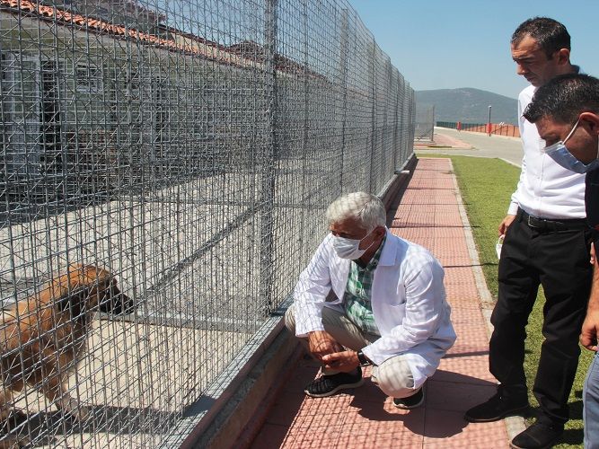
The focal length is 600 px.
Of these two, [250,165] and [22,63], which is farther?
[250,165]

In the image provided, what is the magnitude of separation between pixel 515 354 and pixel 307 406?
1.22m

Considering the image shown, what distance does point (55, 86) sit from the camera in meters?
1.92

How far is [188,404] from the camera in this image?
272 centimetres

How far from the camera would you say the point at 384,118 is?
410 inches

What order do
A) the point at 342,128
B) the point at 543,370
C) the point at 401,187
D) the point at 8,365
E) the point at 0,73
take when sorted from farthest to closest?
the point at 401,187 → the point at 342,128 → the point at 543,370 → the point at 8,365 → the point at 0,73

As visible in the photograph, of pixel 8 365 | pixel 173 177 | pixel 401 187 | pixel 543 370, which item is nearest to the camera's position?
pixel 8 365

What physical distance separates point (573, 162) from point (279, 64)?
1870 millimetres

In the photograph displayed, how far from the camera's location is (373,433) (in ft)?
10.5

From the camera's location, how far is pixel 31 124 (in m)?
1.83

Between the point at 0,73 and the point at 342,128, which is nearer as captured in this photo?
the point at 0,73

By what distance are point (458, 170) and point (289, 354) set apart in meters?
16.8

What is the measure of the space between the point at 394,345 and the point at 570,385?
0.91m

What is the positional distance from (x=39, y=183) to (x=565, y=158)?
1.84 m

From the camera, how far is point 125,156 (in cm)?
204

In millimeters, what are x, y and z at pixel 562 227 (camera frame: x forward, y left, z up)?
(2949, -1304, -16)

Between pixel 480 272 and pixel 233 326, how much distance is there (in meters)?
3.80

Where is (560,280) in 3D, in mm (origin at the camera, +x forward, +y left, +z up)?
(2941, -1292, -277)

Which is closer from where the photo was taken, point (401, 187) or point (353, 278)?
point (353, 278)

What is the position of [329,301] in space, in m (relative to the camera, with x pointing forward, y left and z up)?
(3.77, -0.19, -0.48)

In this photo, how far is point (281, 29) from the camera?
11.5ft

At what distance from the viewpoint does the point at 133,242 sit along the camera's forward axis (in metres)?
2.13

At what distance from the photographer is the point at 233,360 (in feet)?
10.6
